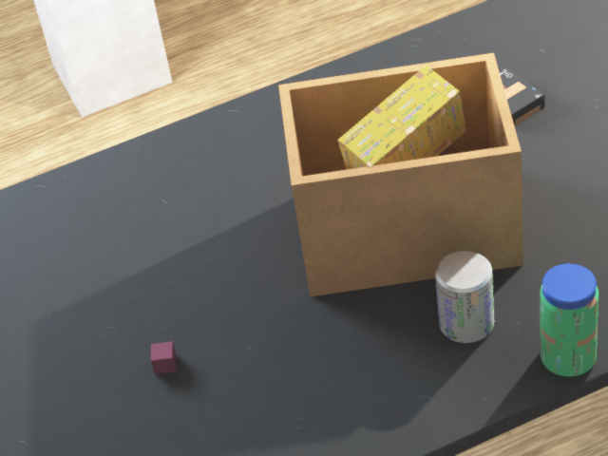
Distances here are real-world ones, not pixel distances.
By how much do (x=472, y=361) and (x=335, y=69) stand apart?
0.638 metres

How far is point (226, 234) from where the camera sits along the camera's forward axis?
230.8cm

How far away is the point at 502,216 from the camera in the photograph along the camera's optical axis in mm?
2126

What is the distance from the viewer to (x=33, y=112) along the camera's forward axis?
3921 mm

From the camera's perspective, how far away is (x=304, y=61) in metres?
3.939

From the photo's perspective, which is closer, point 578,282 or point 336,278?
point 578,282

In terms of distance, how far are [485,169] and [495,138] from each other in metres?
0.145

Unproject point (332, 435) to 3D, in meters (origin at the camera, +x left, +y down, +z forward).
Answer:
(-0.037, 0.267, 2.037)

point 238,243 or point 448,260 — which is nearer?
point 448,260

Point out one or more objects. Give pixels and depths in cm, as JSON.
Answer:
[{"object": "jar", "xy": [568, 319], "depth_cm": 197.0}, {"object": "cube", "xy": [163, 357], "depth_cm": 212.0}]

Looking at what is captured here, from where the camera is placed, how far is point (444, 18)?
8.500ft

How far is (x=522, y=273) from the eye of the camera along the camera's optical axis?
2191 millimetres

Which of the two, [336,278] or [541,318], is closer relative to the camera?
[541,318]

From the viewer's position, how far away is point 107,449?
2062 millimetres

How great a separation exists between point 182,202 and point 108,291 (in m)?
0.193

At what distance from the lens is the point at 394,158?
6.824 feet

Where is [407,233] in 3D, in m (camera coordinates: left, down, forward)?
(-0.139, 0.007, 2.132)

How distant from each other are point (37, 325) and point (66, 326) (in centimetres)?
4.3
